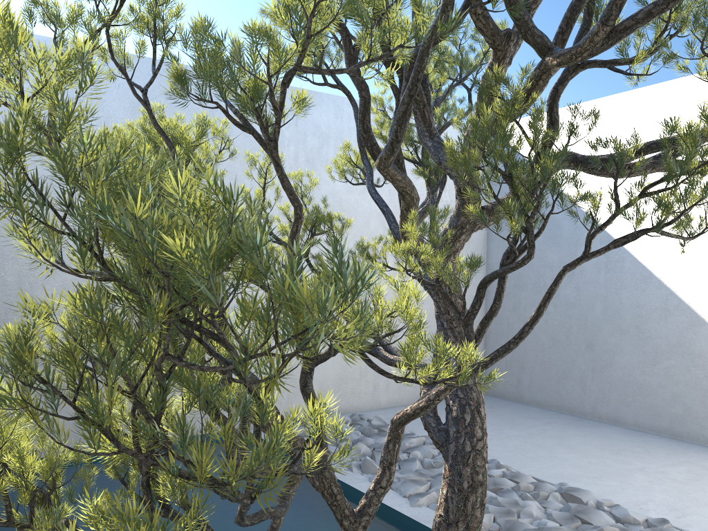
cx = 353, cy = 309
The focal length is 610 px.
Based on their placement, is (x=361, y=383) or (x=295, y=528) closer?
(x=295, y=528)

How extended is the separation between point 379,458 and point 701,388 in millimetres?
2511

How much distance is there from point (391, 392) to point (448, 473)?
361 cm

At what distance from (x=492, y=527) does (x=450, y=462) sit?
1129mm

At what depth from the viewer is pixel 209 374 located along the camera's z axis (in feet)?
3.05

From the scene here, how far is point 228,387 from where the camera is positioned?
0.98 meters

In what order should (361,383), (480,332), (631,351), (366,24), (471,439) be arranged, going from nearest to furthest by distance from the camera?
(366,24), (480,332), (471,439), (631,351), (361,383)

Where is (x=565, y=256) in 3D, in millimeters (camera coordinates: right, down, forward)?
(1906, -485, 5519)

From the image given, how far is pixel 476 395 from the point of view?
2159 millimetres

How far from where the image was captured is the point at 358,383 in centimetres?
550

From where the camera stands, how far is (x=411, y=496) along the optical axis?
3.41 meters

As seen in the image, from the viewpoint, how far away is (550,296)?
1.54 metres

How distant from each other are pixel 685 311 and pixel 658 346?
1.15 ft

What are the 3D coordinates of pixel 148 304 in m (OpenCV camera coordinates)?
(-0.22, -0.01, 0.64)

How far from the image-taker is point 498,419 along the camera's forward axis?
529 cm

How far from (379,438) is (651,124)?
3.25 meters

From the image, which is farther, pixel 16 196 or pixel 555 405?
pixel 555 405

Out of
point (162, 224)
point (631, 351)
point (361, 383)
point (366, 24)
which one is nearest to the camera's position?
point (162, 224)

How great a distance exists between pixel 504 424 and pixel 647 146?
375 cm

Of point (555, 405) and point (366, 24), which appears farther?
point (555, 405)

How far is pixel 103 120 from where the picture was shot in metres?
4.17

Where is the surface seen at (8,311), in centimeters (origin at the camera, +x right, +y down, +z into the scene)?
(-221, 1, 392)

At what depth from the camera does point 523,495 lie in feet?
11.3
